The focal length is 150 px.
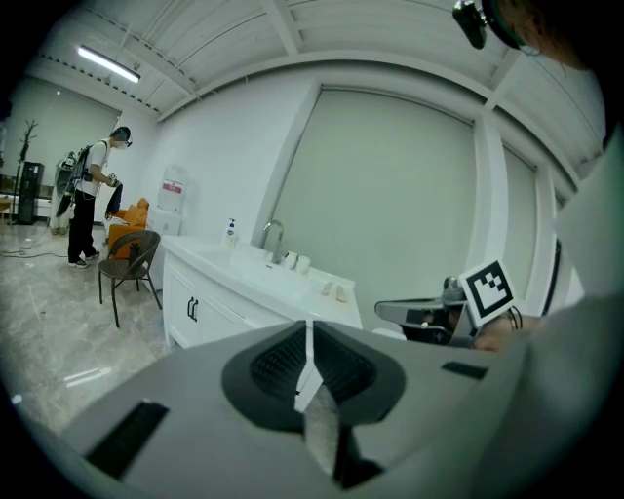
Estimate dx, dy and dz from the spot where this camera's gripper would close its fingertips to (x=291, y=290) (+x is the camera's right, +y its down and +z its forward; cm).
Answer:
(-12.4, 18.5, 71.0)

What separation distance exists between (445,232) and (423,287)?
17.01 inches

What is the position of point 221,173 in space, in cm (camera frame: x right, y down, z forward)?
(-80.4, -68.1, 112.2)

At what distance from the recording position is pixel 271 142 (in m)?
0.996

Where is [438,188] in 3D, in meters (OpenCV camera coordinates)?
(0.947, -0.455, 0.851)

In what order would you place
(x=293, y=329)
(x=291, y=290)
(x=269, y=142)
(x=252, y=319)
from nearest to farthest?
(x=293, y=329) < (x=252, y=319) < (x=291, y=290) < (x=269, y=142)

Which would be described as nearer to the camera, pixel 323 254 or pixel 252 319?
pixel 252 319

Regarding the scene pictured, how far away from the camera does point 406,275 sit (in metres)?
0.912

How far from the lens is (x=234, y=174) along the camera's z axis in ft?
3.542

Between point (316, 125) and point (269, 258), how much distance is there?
4.001 feet

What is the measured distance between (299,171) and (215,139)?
3.457 ft

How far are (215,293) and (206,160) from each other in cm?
147.6

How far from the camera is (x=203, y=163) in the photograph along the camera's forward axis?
120.7cm

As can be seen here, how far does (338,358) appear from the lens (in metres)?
0.074

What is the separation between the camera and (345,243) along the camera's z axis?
101.6 cm

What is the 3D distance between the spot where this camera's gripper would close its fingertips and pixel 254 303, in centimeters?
43.2

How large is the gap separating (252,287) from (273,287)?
390 mm

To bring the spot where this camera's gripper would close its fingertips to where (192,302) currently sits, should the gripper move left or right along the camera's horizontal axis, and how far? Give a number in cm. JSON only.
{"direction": "left", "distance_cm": 56.5}

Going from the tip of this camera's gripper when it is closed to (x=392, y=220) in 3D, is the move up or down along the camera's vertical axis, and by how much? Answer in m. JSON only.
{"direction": "up", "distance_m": 0.253}

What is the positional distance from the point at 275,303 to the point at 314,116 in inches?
61.02

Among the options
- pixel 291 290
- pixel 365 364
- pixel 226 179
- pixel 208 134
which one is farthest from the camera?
pixel 208 134

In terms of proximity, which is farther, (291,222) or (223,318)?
(291,222)

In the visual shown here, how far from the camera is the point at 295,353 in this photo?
0.290 ft

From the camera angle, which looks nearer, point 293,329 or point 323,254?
point 293,329

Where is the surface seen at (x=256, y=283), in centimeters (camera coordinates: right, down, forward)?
(-32.9, 20.5, 85.0)

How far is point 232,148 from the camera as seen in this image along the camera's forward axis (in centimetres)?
110.1

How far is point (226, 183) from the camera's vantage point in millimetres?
1100
